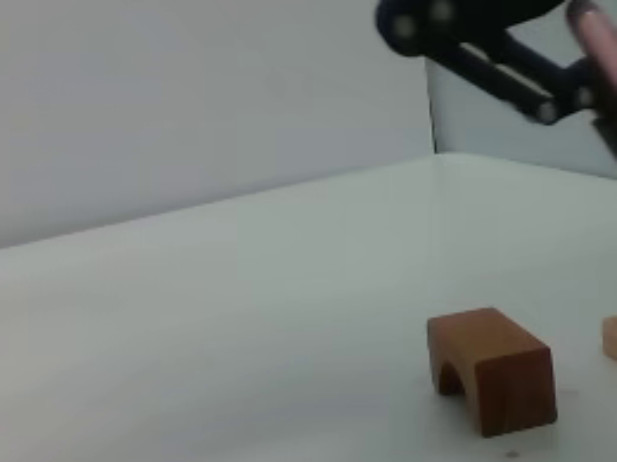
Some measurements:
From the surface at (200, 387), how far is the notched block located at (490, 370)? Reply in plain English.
The distance separating the surface at (200, 387) and the notched block located at (490, 370) is roughly 0.153m.
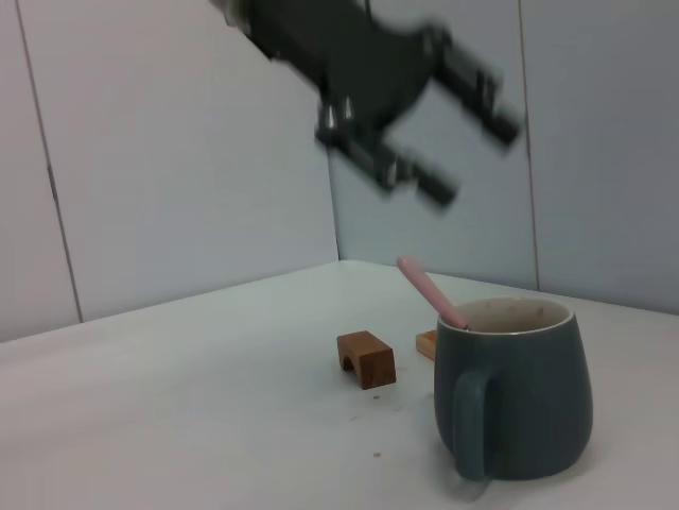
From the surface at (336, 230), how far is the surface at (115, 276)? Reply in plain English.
The distance separating the surface at (336, 230) and the surface at (115, 276) is roughly 0.356m.
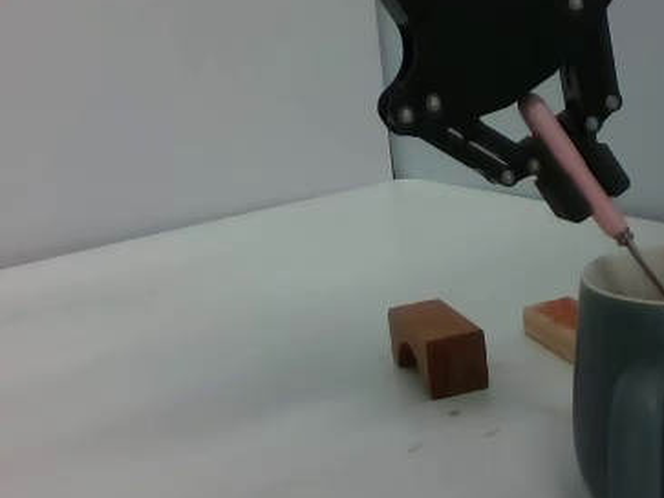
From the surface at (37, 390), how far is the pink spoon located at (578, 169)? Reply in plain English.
The distance separating the surface at (37, 390) and the pink spoon located at (578, 169) is roughly 0.344m.
